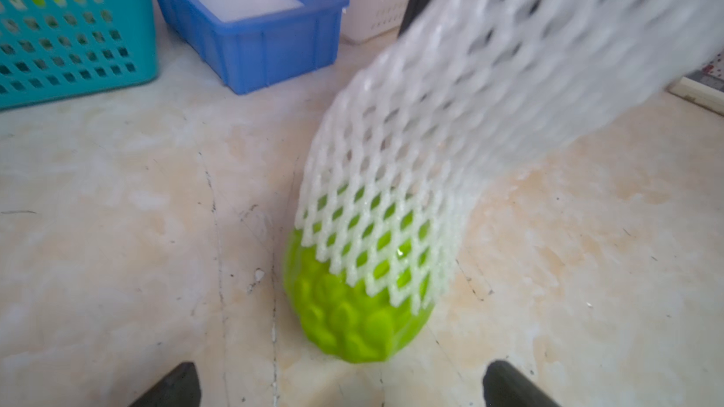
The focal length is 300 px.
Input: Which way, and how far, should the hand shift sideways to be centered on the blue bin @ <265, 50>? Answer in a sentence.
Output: The left/right gap between the gripper fingers and the blue bin @ <265, 50> measures 65 mm to the left.
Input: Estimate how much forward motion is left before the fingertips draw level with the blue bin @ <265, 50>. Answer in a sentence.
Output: The fingertips would draw level with the blue bin @ <265, 50> after a forward move of 222 mm.
